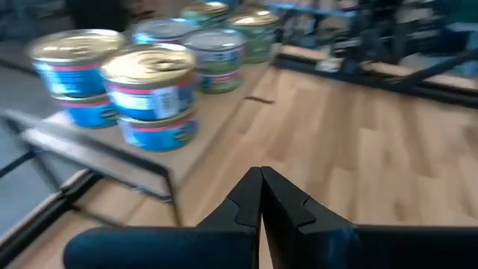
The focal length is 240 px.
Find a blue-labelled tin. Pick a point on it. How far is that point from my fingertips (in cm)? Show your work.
Where the fingertips would meet: pixel (263, 179), depth: about 11.0 cm
Blue-labelled tin: pixel (160, 135), depth: about 23.5 cm
Forward = object depth - fingertip depth = 23.5 - 11.0 = 12.5 cm
Right of the fingertips: about -8.8 cm
Down from the fingertips: about -2.0 cm
Total distance = sqrt(forward^2 + right^2 + down^2) = sqrt(12.5^2 + (-8.8)^2 + (-2.0)^2) = 15.4 cm
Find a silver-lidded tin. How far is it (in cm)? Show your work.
Location: (161, 30)
Edges: (133, 31), (195, 30)
Size in pixels = sqrt((195 - 133)^2 + (31 - 30)^2) = 62 px
Actual size: about 8.6 cm
Depth = focal length * actual size / size in pixels = 240 * 8.6 / 62 = 33.3 cm
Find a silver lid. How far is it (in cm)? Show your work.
Location: (211, 39)
Edges: (184, 39), (245, 39)
Size in pixels = 245 - 184 = 61 px
Actual size: about 8.2 cm
Depth = focal length * actual size / size in pixels = 240 * 8.2 / 61 = 32.3 cm
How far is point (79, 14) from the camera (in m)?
2.731
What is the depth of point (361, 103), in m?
0.613
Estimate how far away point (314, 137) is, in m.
0.506
